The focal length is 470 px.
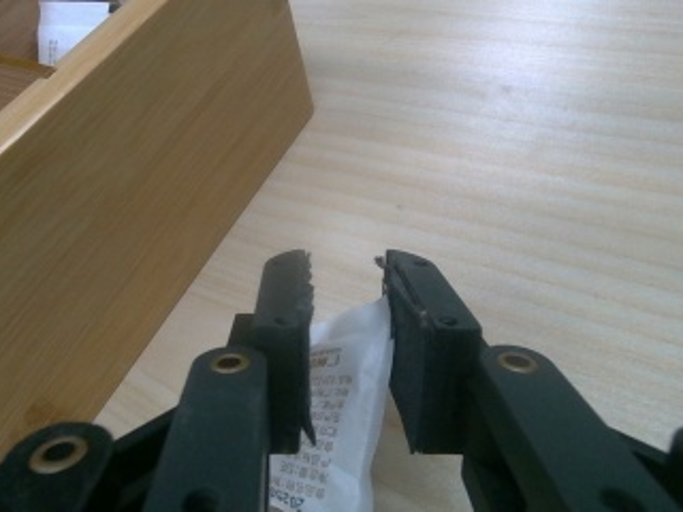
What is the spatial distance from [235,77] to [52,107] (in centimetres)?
6.1

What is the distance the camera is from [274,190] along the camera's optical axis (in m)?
0.171

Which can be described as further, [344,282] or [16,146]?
[344,282]

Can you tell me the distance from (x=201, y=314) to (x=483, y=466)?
0.101 m

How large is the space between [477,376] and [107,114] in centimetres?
9.7

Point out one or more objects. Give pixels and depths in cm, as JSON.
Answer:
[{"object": "white printed sachet", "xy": [346, 385], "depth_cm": 9.0}]

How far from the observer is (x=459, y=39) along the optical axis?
0.205 metres

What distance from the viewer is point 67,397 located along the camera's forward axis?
11.9 centimetres

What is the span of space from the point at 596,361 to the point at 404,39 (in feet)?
0.513

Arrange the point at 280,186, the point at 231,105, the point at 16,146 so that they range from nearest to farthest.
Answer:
the point at 16,146 < the point at 231,105 < the point at 280,186

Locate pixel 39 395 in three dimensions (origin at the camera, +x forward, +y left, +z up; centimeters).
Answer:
(11.1, 7.6, -3.5)

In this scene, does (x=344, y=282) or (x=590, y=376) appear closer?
(x=590, y=376)

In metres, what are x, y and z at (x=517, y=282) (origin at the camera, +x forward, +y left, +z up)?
(0.138, -0.050, -0.008)

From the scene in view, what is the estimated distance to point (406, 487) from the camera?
11.2cm

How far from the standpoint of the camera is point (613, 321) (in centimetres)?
12.9

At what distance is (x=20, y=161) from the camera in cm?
9.0

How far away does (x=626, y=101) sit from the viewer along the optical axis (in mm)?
171

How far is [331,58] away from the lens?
0.211 m
